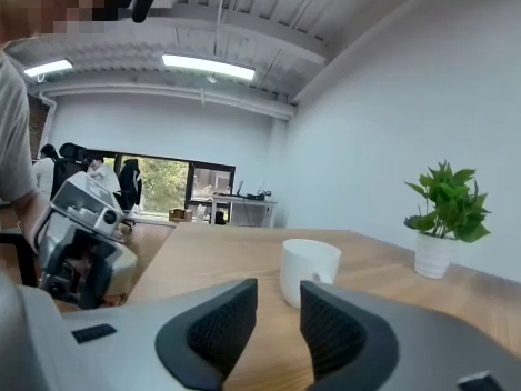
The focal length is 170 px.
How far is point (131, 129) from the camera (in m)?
2.68
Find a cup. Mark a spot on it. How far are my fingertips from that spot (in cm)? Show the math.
Where the fingertips would meet: at (262, 276), depth ~ 10.7 cm
Cup: at (307, 266), depth ~ 18.6 cm
Forward = object depth - fingertip depth = 18.6 - 10.7 = 7.9 cm
Right of the fingertips ~ 4.6 cm
Down from the fingertips ~ 2.7 cm
Total distance = sqrt(forward**2 + right**2 + down**2) = sqrt(7.9**2 + 4.6**2 + 2.7**2) = 9.5 cm
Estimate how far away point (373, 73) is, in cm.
122.0
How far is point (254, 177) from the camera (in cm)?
350.8
